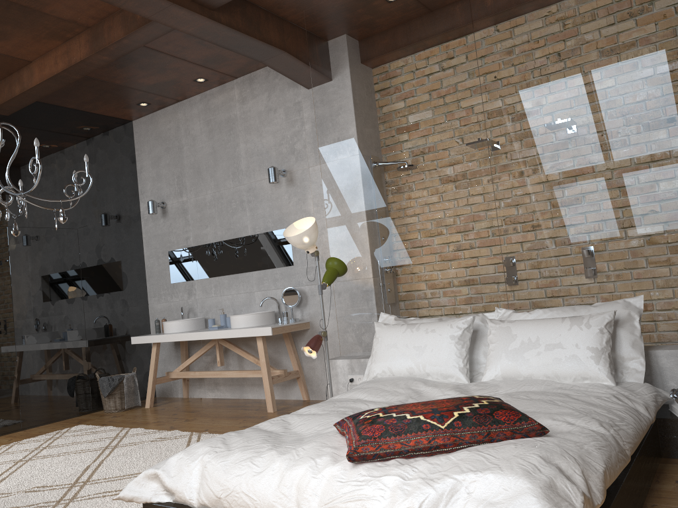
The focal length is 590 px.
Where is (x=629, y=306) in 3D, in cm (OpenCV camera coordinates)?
(163, 30, 329)

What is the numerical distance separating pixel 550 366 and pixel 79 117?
5751 mm

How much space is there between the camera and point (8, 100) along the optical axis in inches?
219

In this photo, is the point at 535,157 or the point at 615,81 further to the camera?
the point at 535,157

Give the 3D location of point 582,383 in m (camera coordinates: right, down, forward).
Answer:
(1.26, 0.67, 3.04)

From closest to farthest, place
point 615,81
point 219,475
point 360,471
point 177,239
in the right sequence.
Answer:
point 360,471, point 219,475, point 615,81, point 177,239

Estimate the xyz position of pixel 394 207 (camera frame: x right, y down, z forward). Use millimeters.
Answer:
(421, -351, 4415)

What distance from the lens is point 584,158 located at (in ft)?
12.0

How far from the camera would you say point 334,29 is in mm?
4721

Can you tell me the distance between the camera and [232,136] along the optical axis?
625 cm

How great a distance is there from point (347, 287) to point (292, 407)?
143 centimetres

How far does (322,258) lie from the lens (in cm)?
558

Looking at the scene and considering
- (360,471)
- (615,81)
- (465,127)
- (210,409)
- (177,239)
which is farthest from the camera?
(177,239)

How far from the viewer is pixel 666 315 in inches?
134

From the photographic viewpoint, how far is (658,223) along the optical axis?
3424mm

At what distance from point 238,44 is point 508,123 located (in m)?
2.25

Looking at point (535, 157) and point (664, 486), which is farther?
point (535, 157)

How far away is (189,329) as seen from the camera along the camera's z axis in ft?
20.1

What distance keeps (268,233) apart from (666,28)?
3.82 m

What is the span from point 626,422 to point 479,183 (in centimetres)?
199

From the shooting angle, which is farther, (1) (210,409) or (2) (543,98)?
(1) (210,409)

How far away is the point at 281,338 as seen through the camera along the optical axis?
5879mm

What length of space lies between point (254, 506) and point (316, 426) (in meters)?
0.60
